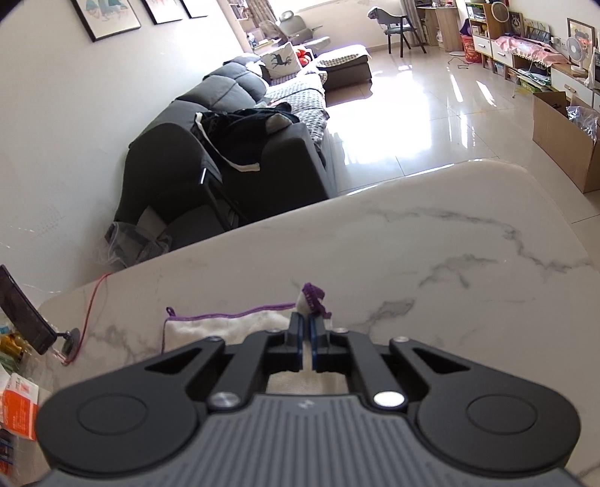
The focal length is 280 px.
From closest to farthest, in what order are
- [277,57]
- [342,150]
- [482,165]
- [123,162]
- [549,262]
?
1. [549,262]
2. [482,165]
3. [123,162]
4. [342,150]
5. [277,57]

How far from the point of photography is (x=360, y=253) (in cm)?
26.6

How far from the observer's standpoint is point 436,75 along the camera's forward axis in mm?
2239

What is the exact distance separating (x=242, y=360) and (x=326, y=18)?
477.8 centimetres

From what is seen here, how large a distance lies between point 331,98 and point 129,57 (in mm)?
2005

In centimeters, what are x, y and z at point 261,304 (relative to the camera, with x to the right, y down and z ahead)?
(-4.7, 5.2, 27.2)

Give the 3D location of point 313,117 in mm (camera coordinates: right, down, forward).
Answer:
(23, -752, 1437)

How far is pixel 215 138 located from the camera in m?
1.03

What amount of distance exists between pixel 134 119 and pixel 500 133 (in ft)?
7.12

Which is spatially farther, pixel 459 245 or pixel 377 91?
pixel 377 91

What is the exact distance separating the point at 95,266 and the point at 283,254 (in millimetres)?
937

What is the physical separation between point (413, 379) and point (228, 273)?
278 millimetres

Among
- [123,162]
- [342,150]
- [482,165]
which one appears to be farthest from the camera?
[342,150]

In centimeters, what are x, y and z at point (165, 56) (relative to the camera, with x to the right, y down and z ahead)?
(-98.9, -135.4, 139.0)

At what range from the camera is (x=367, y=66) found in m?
2.38

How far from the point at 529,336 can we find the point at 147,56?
80.15 inches

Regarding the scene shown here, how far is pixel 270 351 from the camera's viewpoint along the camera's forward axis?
9.4 centimetres

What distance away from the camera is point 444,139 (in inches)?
60.70

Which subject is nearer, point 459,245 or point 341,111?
point 459,245

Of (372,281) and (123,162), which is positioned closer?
(372,281)

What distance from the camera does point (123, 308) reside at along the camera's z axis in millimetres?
360

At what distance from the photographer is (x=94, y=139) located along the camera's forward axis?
0.87 meters

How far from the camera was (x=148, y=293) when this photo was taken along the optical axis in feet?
1.17
